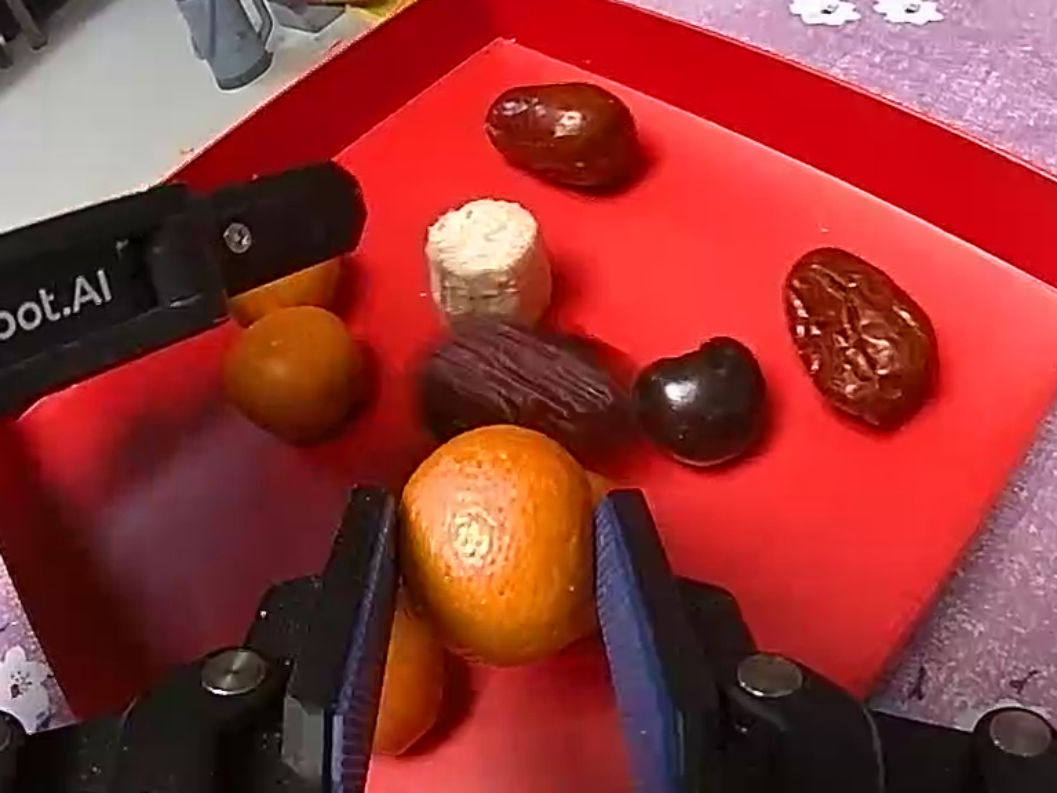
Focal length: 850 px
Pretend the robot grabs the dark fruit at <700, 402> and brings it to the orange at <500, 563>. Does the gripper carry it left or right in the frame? left
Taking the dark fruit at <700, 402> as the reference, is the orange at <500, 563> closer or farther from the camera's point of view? closer
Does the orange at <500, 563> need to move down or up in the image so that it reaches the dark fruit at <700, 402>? up
